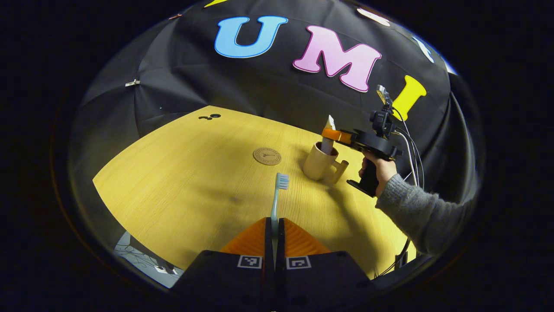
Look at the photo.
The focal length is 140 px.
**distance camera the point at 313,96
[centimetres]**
Maybe 55.5 cm.

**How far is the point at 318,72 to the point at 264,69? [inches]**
Close to 9.3 in.

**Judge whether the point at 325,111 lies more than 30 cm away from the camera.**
yes

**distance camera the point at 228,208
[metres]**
Looks like 0.261 m.

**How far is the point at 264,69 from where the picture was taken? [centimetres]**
It's about 49.2 cm away.

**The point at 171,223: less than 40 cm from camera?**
yes

